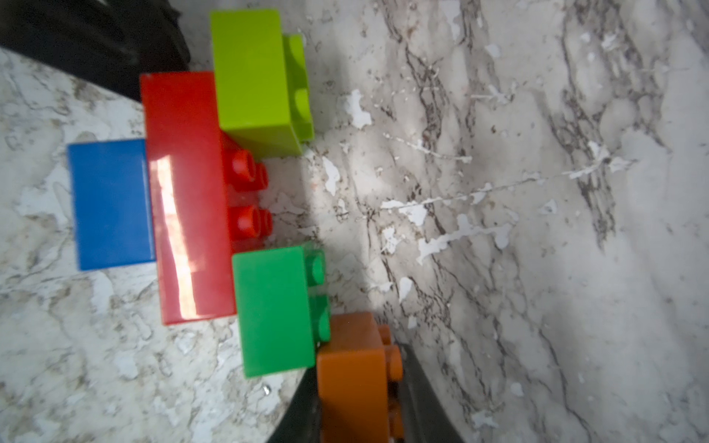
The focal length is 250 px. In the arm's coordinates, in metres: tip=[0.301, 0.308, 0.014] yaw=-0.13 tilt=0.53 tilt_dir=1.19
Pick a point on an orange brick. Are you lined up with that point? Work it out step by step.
Orange brick: pixel (353, 379)
Going straight down, the gripper lands at: (357, 361)
Error right in the image ~ -0.005 m
Error up in the image ~ 0.007 m, ignoring height (the point only appears below the landing spot because of the viewpoint)
Image right, in the arm's axes = (cos(yaw), sin(yaw)) = (cos(-0.13), sin(-0.13)) = (0.992, -0.130)
Image up, in the arm's axes = (-sin(yaw), cos(yaw)) = (0.130, 0.992)
Move = error right * image right + error up * image up = -0.005 * (0.992, -0.130) + 0.007 * (0.130, 0.992) = (-0.004, 0.008) m
New position = tip + move = (0.301, 0.308) + (-0.004, 0.008) = (0.297, 0.316) m
Distance to move = sqrt((-0.004)**2 + 0.008**2) = 0.009 m
Lined up (within 0.02 m)? 0.009 < 0.02, so yes
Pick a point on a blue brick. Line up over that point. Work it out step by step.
Blue brick: pixel (112, 203)
Going straight down, the gripper lands at: (357, 361)
Error right in the image ~ -0.073 m
Error up in the image ~ 0.053 m
Image right, in the arm's axes = (cos(yaw), sin(yaw)) = (cos(-0.13), sin(-0.13)) = (0.992, -0.130)
Image up, in the arm's axes = (-sin(yaw), cos(yaw)) = (0.130, 0.992)
Move = error right * image right + error up * image up = -0.073 * (0.992, -0.130) + 0.053 * (0.130, 0.992) = (-0.066, 0.062) m
New position = tip + move = (0.301, 0.308) + (-0.066, 0.062) = (0.235, 0.370) m
Distance to move = sqrt((-0.066)**2 + 0.062**2) = 0.091 m
Lined up to begin with (within 0.02 m)? 0.091 >= 0.02, so no
